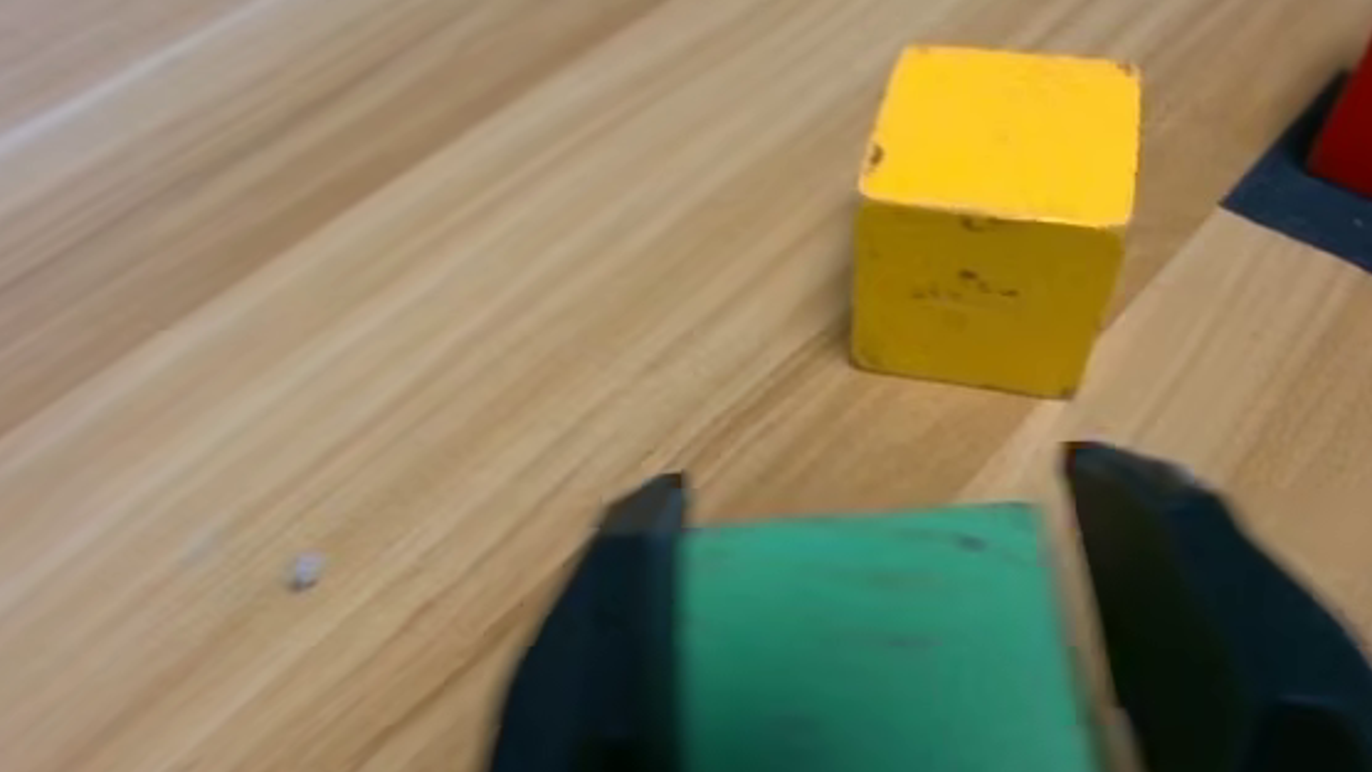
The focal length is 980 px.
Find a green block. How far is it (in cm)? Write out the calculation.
Position in the image: (877, 681)
Opposite edges: (678, 698), (1080, 688)
Span in the image = sqrt((1080 - 678)^2 + (698 - 688)^2) = 402 px
Physical span: about 4.0 cm
Depth = focal length * physical span / span in the image = 980 * 4.0 / 402 = 9.8 cm
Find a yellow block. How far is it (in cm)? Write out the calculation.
Position in the image: (998, 171)
Opposite edges: (967, 383), (1017, 52)
Span in the image = sqrt((1017 - 967)^2 + (383 - 52)^2) = 335 px
Physical span: about 5.5 cm
Depth = focal length * physical span / span in the image = 980 * 5.5 / 335 = 16.1 cm
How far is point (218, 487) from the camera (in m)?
0.171
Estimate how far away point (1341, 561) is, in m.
0.149
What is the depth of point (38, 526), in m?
0.167
